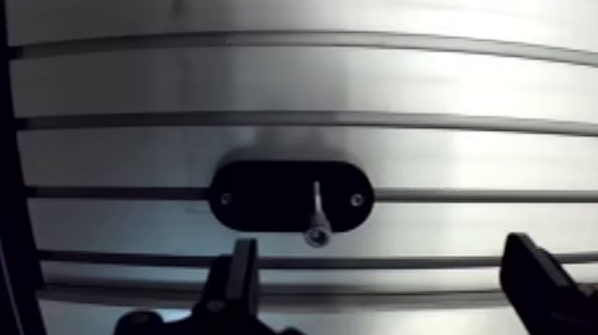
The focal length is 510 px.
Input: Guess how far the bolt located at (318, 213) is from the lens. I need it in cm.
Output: Around 29 cm.
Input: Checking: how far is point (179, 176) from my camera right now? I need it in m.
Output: Around 0.32 m.
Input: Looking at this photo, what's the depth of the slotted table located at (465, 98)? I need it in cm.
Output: Around 31 cm.
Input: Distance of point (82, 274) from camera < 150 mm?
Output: No.
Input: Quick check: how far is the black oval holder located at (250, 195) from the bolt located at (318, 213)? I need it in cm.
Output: Around 5 cm.
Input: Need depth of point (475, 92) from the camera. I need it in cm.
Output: Around 31 cm.
